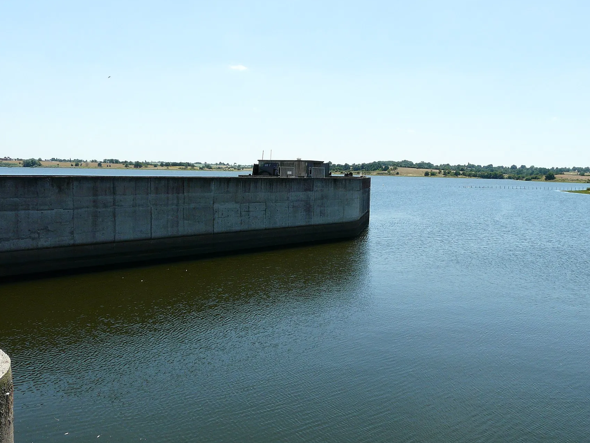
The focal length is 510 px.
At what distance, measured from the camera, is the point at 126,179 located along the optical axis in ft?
77.0

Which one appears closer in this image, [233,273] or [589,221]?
[233,273]

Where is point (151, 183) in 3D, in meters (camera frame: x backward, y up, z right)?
(-24.16, 1.78, -6.74)

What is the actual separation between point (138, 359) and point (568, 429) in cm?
954

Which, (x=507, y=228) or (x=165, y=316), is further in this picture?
(x=507, y=228)

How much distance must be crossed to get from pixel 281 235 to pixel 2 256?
47.9 feet

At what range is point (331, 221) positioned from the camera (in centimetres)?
3303

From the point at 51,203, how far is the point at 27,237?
1.66 metres

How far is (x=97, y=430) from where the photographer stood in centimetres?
917

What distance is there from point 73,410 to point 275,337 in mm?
5845

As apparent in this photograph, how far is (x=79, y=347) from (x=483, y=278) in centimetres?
1661

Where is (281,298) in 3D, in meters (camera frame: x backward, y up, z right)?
(-18.70, -2.82, -0.49)

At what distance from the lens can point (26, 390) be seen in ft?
35.1

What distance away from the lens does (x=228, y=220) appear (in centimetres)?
2734

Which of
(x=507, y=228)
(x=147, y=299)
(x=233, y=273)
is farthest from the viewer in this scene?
(x=507, y=228)

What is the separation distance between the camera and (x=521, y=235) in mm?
37652

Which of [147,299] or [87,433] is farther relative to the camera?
[147,299]

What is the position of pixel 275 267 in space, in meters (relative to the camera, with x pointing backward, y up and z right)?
(-24.04, -2.20, -0.90)

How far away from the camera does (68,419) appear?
376 inches

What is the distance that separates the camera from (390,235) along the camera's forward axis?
36.1 meters

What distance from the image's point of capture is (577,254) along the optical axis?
28.8 m

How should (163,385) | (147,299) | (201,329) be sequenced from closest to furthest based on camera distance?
(163,385), (201,329), (147,299)

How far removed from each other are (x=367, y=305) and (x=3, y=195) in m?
14.4
